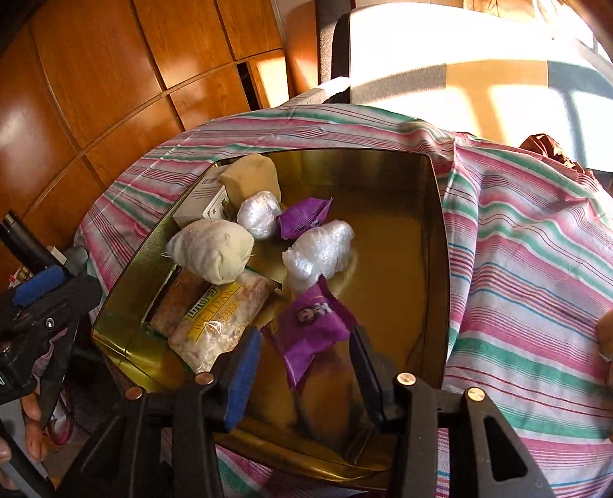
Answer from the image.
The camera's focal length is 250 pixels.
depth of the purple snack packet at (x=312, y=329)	146 mm
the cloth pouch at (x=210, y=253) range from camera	169 mm
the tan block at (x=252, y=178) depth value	247 mm
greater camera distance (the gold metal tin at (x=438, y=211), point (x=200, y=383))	the gold metal tin at (x=438, y=211)
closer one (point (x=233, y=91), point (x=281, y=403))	point (x=281, y=403)
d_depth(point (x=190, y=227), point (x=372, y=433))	72 mm
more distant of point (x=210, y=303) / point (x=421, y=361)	point (x=210, y=303)
